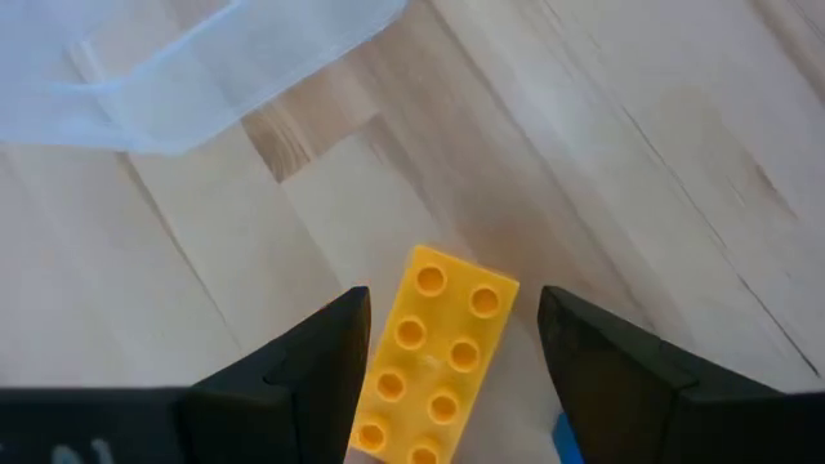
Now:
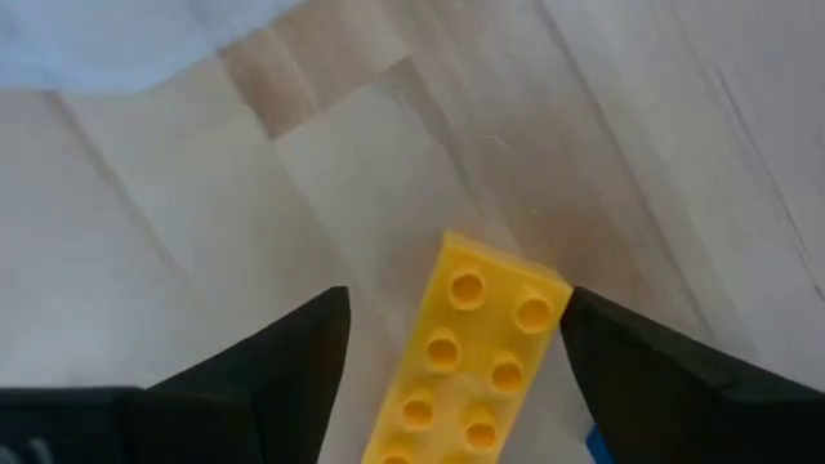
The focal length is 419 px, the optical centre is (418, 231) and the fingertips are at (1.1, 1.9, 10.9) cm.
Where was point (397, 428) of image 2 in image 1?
[373, 399]
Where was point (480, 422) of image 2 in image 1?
[441, 395]
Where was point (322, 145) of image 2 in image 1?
[317, 184]
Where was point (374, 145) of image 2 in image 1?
[356, 182]
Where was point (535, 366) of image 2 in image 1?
[491, 349]
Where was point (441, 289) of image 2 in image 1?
[410, 280]
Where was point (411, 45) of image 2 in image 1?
[380, 105]
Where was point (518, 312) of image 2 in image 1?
[472, 300]
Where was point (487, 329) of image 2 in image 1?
[448, 315]
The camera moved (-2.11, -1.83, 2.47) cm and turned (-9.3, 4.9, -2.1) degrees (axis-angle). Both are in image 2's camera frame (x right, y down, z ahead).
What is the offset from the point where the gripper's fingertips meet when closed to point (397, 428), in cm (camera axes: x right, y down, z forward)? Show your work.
Match in image 1: (373, 399)
Lens distortion: small
Without the rotation = (373, 399) rotated by (9.3, -4.9, 2.1) degrees = (335, 324)
Parallax in y = 324 - 428 = -104 px
Pixels from centre = 324 - 231 = 93 px
Depth = (focal length * move down - pixels from centre * move ahead) / parallax = (419 * (-1.83) - 93 * 2.47) / (-104) = (-766.77 - 229.71) / (-104) = -996.48 / (-104) = 9.6 cm
Right of the camera = (x - centre x) * depth / focal length = (397 - 418) * 9.6 / 419 = -0.5 cm
Down from the camera = (y - centre y) * depth / focal length = (428 - 231) * 9.6 / 419 = 4.5 cm
Offset = (right, down, depth) - fingertips = (-0.5, 4.5, 9.6) - (1.1, 1.9, 10.9) = (-1.6, 2.6, -1.3) cm
Between the fingers? no
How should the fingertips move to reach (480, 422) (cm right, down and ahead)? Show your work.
Match in image 1: (441, 395)
Lens distortion: small
Without the rotation = (441, 395) rotated by (9.3, -4.9, 2.1) degrees = (400, 321)
Parallax in y = 321 - 422 = -101 px
Pixels from centre = 321 - 231 = 90 px
Depth = (focal length * move down - pixels from centre * move ahead) / parallax = (419 * (-1.83) - 90 * 2.47) / (-101) = (-766.77 - 222.3) / (-101) = -989.07 / (-101) = 9.8 cm
Right of the camera = (x - centre x) * depth / focal length = (480 - 418) * 9.8 / 419 = 1.5 cm
Down from the camera = (y - centre y) * depth / focal length = (422 - 231) * 9.8 / 419 = 4.5 cm
Offset = (right, down, depth) - fingertips = (1.5, 4.5, 9.8) - (1.1, 1.9, 10.9) = (0.4, 2.6, -1.1) cm
Between the fingers? no
